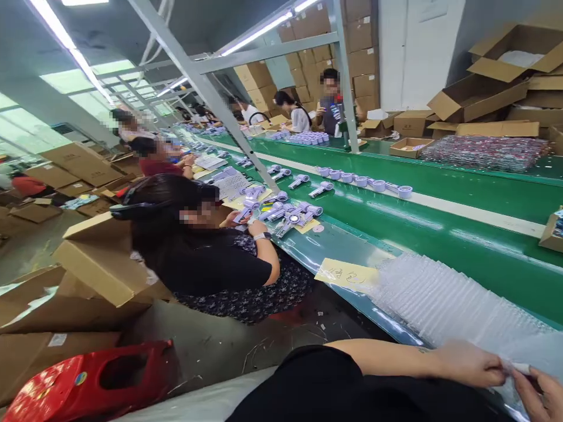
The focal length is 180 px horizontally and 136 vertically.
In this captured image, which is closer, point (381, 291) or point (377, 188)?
point (381, 291)

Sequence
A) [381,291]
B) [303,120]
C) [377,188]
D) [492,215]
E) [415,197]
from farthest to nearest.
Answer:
[303,120], [377,188], [415,197], [492,215], [381,291]

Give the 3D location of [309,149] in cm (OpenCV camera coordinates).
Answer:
(30.7, -87.2, 195.9)

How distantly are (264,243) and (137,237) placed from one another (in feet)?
1.257

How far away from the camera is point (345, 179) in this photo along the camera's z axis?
102.6cm

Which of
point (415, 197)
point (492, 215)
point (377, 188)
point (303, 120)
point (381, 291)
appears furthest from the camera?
point (303, 120)

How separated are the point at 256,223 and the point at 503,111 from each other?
3030 millimetres

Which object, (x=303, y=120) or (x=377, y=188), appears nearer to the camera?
(x=377, y=188)

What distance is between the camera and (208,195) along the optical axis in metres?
0.704

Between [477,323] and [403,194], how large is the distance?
2.171 feet

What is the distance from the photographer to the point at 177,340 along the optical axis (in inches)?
57.87

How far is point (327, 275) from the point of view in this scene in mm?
631

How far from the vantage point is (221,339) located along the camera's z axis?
1339 millimetres

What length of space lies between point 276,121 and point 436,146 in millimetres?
2535

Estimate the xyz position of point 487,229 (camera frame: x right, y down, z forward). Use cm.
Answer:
(75.4, 9.1, 52.9)

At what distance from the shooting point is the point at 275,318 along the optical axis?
1.219 meters

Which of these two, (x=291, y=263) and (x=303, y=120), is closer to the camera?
(x=291, y=263)

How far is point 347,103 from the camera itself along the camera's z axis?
1048 mm

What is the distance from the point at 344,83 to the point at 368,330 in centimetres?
188.5

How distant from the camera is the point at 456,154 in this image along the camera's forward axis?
809mm

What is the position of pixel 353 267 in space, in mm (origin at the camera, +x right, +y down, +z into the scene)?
(259, 270, 624)

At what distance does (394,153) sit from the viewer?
113.8 cm

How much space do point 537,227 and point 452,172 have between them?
1.975 ft
